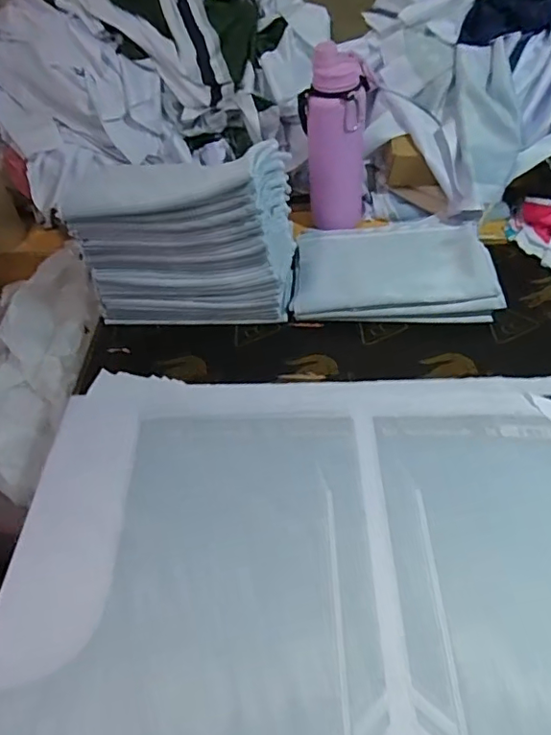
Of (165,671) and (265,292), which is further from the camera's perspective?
(265,292)

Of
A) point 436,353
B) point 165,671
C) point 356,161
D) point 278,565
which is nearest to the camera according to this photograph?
point 165,671

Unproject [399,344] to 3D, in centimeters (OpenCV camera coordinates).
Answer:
(18.8, -3.4, 81.4)

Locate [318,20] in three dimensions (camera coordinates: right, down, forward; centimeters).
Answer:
(7.2, -58.4, 90.7)

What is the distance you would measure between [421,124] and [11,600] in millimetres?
886

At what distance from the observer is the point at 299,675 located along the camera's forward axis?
0.549 metres

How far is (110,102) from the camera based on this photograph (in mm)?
926

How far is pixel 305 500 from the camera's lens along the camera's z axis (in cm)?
66.5

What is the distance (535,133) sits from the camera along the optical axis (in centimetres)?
82.9

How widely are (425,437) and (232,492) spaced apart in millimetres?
261

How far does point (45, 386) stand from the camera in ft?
2.938

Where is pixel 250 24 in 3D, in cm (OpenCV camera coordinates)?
(-4.3, -57.6, 90.4)

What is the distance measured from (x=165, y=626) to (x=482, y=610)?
13.33 inches

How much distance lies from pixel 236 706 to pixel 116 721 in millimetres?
119

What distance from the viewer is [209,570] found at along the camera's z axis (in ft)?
2.012

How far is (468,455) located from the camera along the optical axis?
0.683 meters

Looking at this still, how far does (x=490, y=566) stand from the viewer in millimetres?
602

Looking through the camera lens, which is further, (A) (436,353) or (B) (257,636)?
(A) (436,353)

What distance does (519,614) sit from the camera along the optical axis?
0.568m

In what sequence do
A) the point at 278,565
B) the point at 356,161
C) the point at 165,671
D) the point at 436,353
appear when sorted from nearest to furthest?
the point at 165,671 → the point at 278,565 → the point at 436,353 → the point at 356,161

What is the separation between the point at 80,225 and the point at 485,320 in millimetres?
608

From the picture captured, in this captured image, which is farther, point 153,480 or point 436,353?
point 436,353

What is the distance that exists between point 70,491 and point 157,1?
0.788 metres
